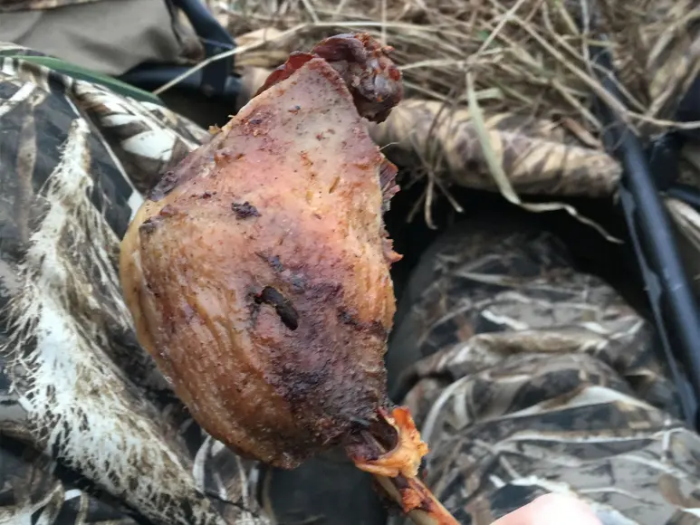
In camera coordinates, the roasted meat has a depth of 10.3 inches.
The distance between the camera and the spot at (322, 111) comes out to 11.2 inches.
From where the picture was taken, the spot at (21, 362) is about 10.9 inches away.
